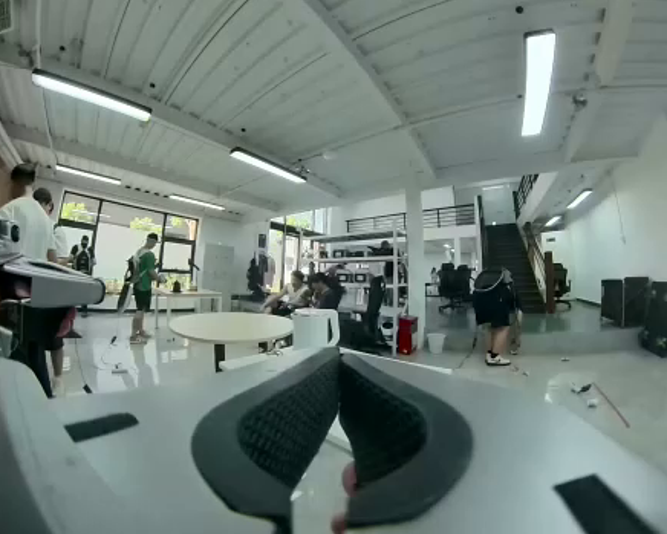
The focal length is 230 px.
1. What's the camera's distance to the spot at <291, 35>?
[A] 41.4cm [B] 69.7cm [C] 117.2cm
[C] 117.2cm
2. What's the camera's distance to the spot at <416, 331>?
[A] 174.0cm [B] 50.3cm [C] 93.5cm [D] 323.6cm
[D] 323.6cm
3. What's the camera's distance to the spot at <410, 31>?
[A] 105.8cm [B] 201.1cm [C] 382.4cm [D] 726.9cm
[A] 105.8cm
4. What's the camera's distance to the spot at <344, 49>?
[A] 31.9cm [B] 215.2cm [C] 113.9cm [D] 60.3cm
[C] 113.9cm
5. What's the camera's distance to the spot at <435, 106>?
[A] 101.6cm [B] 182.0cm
[B] 182.0cm
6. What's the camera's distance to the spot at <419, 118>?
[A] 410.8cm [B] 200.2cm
[B] 200.2cm
